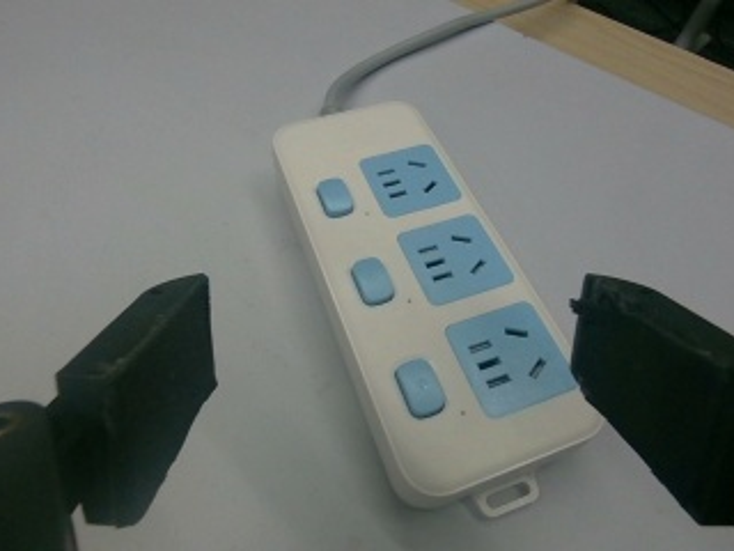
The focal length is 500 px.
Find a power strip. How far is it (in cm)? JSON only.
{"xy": [430, 311], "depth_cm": 17.4}
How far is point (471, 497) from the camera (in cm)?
16.5
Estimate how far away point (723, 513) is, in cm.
6.7
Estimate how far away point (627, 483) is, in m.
0.172
